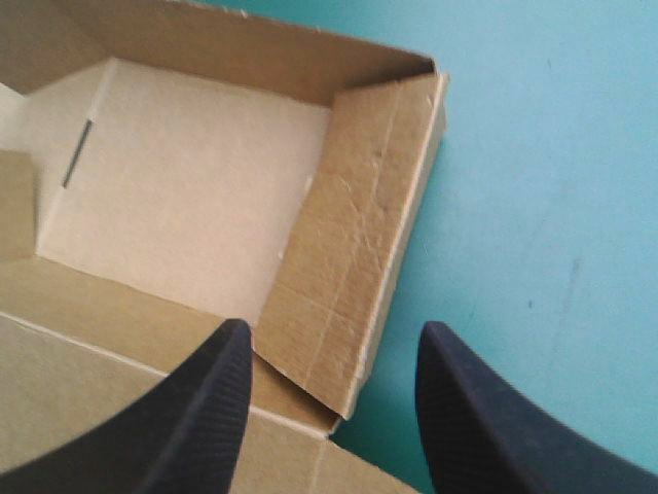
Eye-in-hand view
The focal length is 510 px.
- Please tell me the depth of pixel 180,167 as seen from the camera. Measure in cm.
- About 38.6 centimeters.
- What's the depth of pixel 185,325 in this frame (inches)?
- About 12.5 inches.
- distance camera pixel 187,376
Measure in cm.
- About 9.1 centimeters.
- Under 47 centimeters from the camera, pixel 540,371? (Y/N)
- Y.
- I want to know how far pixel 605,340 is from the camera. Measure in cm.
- About 31.5 centimeters.
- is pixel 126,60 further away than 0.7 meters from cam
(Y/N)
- N.
